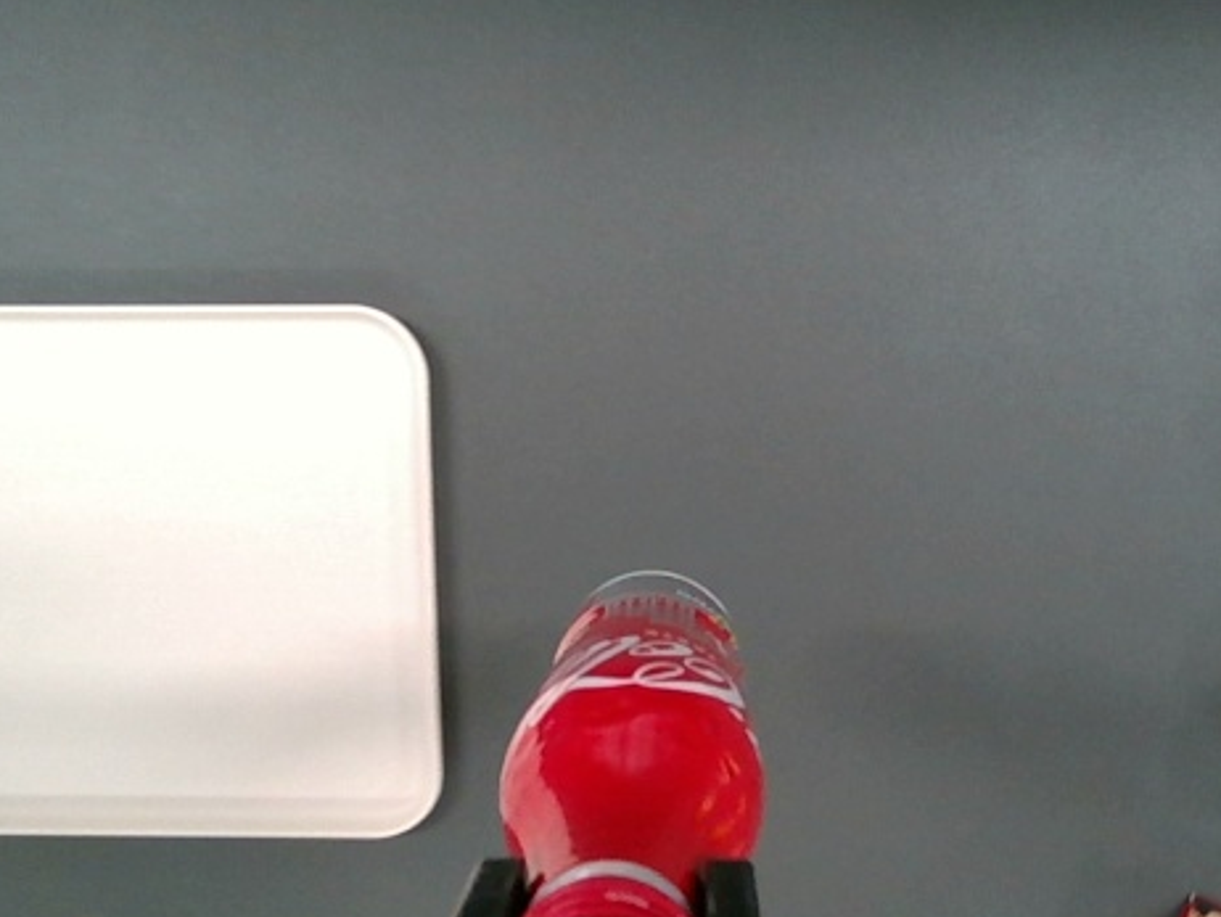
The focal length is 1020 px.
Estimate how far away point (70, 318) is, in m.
0.49
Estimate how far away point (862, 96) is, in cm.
48.3
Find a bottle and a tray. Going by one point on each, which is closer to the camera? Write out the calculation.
Bottle: at (632, 778), depth ≈ 17.4 cm
Tray: at (120, 545), depth ≈ 50.9 cm
Depths: 17.4 < 50.9
Closer to the camera: bottle
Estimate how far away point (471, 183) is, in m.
0.49
